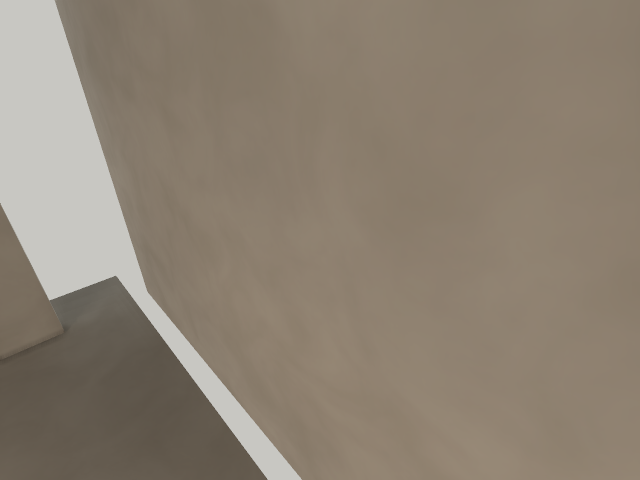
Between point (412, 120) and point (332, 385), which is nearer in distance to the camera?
point (412, 120)

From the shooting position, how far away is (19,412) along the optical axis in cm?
196.9

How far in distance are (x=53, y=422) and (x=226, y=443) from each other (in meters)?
1.009

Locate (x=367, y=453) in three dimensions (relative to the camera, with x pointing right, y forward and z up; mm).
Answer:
(152, 1093, -685)

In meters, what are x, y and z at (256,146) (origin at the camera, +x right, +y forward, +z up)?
(-0.177, 0.951, 0.261)

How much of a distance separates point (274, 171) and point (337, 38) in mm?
384

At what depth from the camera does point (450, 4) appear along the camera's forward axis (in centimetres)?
47.7

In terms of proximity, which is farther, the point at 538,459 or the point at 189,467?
the point at 189,467

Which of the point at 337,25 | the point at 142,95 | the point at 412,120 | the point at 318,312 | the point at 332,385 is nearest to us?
the point at 412,120

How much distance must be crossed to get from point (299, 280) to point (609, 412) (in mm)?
732

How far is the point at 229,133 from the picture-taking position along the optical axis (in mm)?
1033

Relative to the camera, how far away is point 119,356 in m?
2.324

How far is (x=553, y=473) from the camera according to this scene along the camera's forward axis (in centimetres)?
61.7

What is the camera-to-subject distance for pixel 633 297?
44.0cm

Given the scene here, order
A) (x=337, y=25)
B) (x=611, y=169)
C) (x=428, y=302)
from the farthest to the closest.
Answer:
(x=428, y=302) → (x=337, y=25) → (x=611, y=169)

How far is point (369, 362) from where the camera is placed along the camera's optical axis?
913mm

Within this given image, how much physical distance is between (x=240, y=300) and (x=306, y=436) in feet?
2.069

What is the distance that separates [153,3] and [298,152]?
782mm

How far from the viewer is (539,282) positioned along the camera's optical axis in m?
0.519

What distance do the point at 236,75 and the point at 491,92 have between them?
67.0cm

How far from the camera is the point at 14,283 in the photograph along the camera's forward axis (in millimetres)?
2203

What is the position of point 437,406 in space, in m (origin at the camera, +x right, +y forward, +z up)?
(0.269, 0.779, -0.381)
